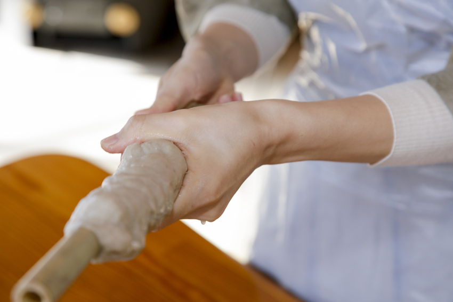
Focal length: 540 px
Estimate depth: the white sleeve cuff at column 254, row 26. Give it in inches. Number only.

23.2

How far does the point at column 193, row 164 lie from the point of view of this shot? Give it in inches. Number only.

15.2

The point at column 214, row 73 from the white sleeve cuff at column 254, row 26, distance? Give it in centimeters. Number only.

10.4

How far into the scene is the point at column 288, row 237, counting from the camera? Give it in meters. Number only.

0.607

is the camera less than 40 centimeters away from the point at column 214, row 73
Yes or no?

No

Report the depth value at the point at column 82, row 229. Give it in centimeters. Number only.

31.6

